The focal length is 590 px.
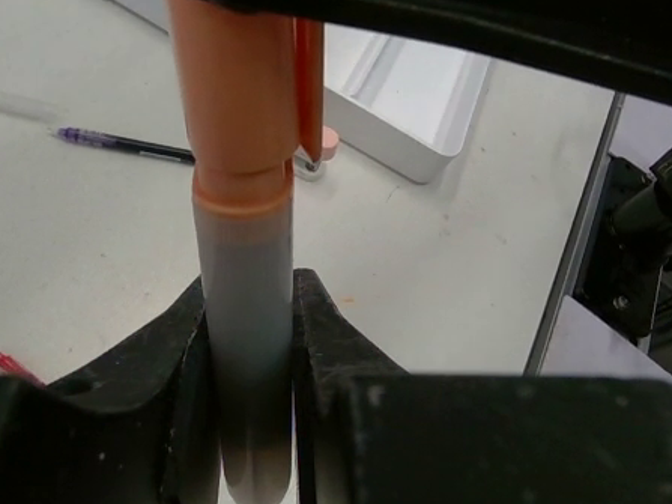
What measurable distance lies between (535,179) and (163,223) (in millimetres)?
359

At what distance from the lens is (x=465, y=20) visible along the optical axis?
0.200 feet

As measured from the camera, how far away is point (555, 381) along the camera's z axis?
0.036 metres

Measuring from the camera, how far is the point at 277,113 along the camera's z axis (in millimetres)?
72

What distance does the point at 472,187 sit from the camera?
537mm

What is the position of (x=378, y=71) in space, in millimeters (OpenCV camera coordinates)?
(40, -171, 556)

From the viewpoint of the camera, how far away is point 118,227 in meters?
0.385

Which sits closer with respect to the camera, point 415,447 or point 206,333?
point 415,447

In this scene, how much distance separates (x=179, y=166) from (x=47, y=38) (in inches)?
5.88

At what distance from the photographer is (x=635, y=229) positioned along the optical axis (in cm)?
54.4

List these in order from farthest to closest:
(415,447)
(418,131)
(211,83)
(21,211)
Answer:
1. (418,131)
2. (21,211)
3. (211,83)
4. (415,447)

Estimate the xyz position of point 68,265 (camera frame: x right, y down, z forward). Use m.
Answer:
(-0.169, 0.009, 0.360)

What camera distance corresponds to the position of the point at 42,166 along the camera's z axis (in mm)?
383

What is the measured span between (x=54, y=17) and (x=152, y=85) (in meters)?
0.097

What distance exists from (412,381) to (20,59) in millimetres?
472

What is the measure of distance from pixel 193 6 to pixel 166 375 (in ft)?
0.156

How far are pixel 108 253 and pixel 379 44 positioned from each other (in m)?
0.337

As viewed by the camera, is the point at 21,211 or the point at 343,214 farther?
the point at 343,214

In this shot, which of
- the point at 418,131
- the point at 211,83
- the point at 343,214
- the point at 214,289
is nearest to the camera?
the point at 211,83

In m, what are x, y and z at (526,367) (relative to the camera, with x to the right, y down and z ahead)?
(0.144, 0.087, 0.468)

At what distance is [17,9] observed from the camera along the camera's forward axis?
43.2cm

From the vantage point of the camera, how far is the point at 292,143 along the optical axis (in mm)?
78

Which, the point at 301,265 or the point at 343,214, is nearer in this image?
the point at 301,265
